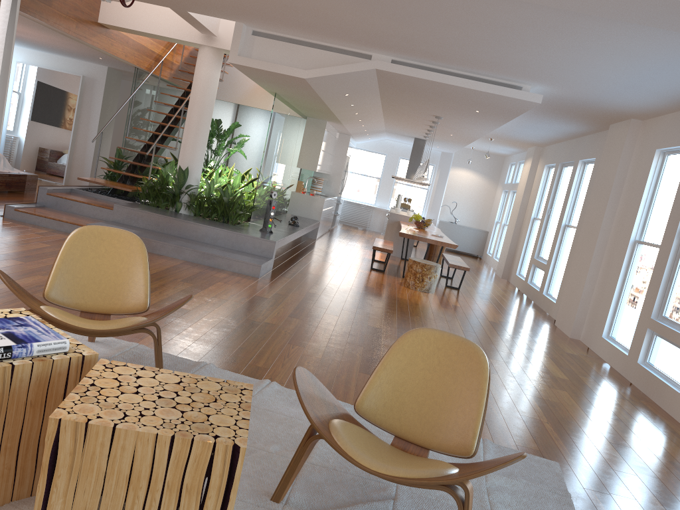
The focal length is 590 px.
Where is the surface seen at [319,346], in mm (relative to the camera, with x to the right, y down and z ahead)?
(-158, 714, 4606)

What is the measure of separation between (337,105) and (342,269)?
2.44 metres

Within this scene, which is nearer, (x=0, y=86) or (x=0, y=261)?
(x=0, y=86)

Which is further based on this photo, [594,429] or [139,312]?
[594,429]

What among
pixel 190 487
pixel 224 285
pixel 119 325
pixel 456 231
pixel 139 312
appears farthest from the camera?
pixel 456 231

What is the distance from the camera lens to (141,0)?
6475mm

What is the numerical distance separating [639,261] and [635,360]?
3.84 ft

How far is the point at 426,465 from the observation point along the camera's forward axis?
2161mm

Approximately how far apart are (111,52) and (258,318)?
17.3ft

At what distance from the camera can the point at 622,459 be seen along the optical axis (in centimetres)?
367

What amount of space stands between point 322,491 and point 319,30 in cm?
478

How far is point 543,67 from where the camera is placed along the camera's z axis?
5.47 meters

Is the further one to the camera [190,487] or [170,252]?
[170,252]

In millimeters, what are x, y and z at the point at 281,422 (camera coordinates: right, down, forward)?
(-306, 882, 3096)

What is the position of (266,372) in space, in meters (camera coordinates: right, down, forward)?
(-0.47, 0.76, 3.79)

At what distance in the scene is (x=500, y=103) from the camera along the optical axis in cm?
681

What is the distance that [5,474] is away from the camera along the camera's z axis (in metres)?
1.96

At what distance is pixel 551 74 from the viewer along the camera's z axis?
18.6 ft

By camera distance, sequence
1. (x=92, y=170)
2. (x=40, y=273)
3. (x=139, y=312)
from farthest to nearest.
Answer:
(x=92, y=170), (x=40, y=273), (x=139, y=312)

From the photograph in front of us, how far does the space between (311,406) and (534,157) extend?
10427 mm

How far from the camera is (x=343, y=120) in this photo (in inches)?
418

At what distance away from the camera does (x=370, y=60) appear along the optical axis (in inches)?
256

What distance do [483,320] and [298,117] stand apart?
528cm
